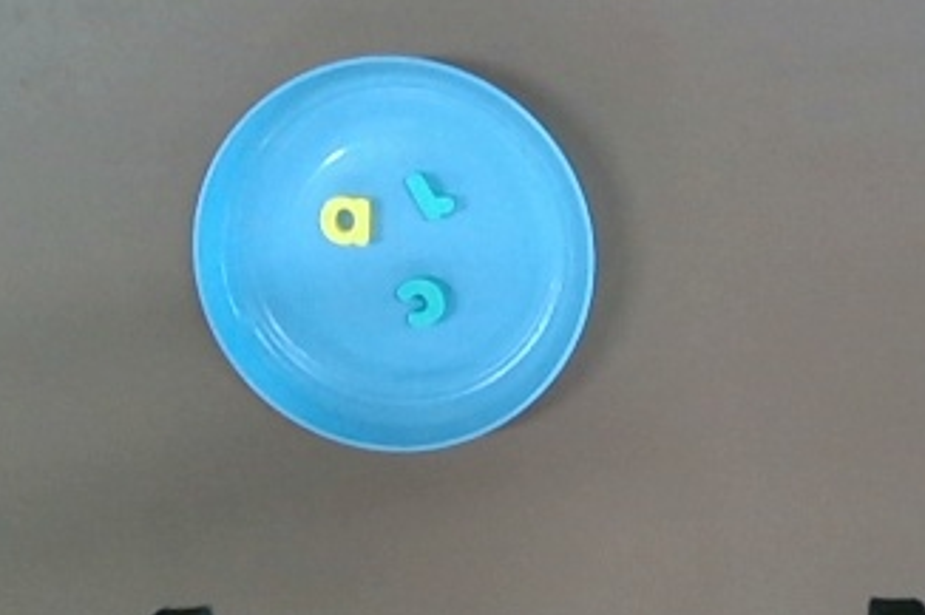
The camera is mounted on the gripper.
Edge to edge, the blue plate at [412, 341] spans 7.8 inches.
